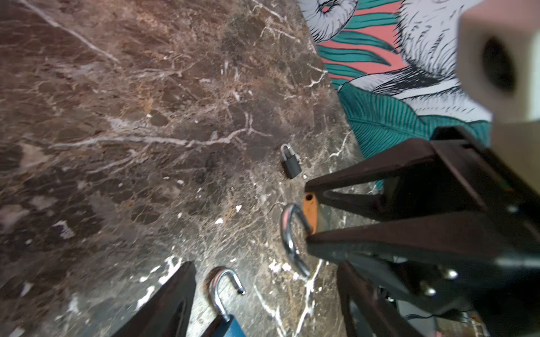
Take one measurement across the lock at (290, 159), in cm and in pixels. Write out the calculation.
Physical size ~ 5.8 cm
Edges: (288, 143), (293, 177)
Apparent size = sqrt((293 - 288)**2 + (177 - 143)**2) = 34 px
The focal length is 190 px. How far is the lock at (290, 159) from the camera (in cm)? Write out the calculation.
Distance from the camera = focal length * physical size / apparent size = 190 * 5.8 / 34 = 32.4 cm
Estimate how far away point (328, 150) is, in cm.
41.5
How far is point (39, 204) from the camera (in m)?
0.119
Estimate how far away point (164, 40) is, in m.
0.212
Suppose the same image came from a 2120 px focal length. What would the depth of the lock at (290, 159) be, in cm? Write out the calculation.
Distance from the camera = focal length * physical size / apparent size = 2120 * 5.8 / 34 = 361.6 cm
